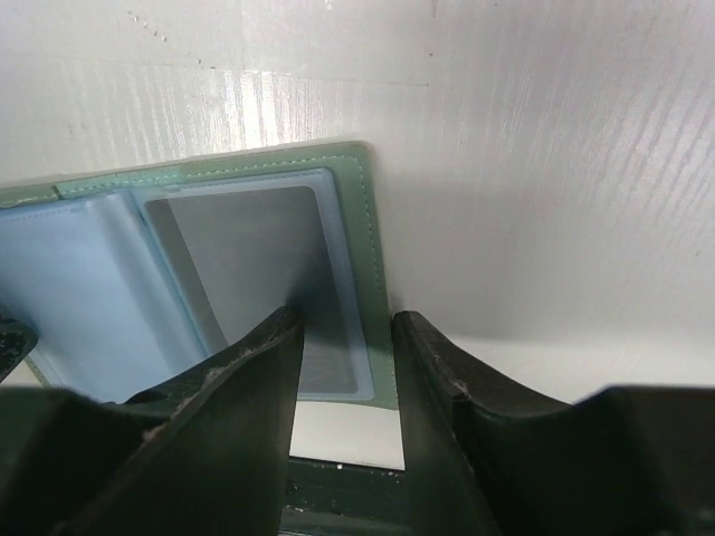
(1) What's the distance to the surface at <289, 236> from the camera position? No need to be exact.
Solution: 14 centimeters
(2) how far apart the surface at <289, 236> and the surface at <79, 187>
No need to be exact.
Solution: 7 centimeters
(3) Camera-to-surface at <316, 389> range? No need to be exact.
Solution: 18 centimeters
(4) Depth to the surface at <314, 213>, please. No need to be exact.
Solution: 13 centimeters
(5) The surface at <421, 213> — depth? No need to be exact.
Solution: 14 centimeters
